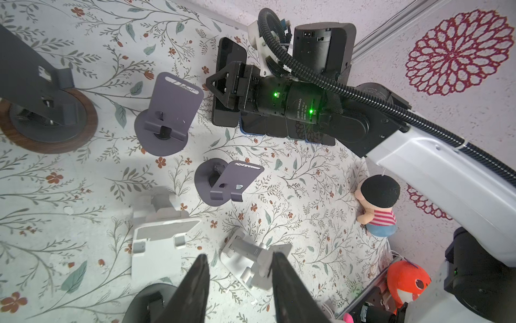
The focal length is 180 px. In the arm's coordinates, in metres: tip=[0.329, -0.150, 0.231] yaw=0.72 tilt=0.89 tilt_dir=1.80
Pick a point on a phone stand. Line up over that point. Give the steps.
Phone stand: pixel (223, 179)
Going straight down, the gripper lands at: (241, 264)
Offset right in the image ~ 0.060 m, ignoring height (the point only appears left of the landing spot because of the viewpoint)
Offset up in the image ~ 0.073 m
Image right, in the arm's axes = (cos(yaw), sin(yaw)) = (cos(0.72), sin(0.72)) = (0.752, 0.659)
Image up, in the arm's axes = (-sin(yaw), cos(yaw)) = (-0.659, 0.752)
Move = offset right * image right + offset up * image up = 0.060 * (0.752, 0.659) + 0.073 * (-0.659, 0.752) = (-0.003, 0.094) m
Target = tip + move = (0.329, -0.150) + (-0.003, 0.094) = (0.326, -0.056) m
Length of the move = sqrt((-0.003)**2 + 0.094**2) = 0.094 m
Lined up before the move (within 0.02 m)? 0.094 >= 0.02, so no
